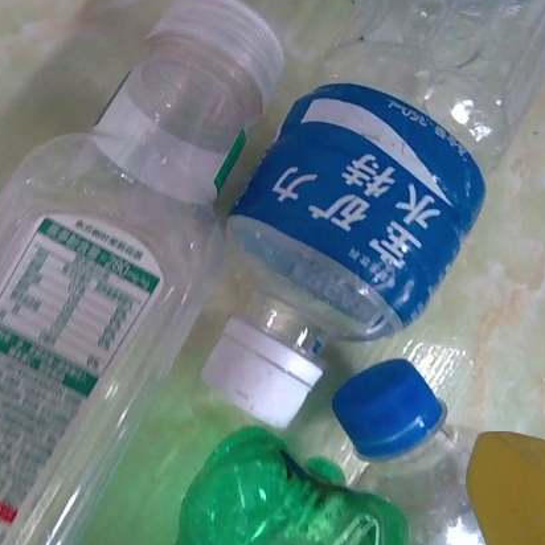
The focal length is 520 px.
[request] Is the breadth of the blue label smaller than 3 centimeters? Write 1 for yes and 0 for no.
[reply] 0
